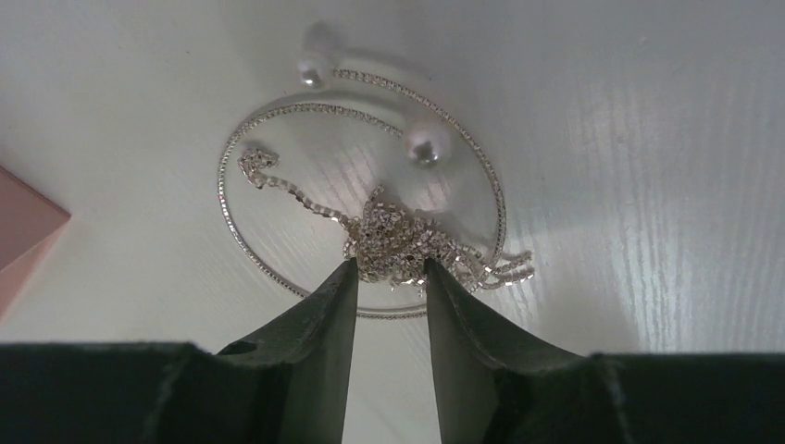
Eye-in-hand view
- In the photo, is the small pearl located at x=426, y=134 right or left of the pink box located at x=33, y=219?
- right
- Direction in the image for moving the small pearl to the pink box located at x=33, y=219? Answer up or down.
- down
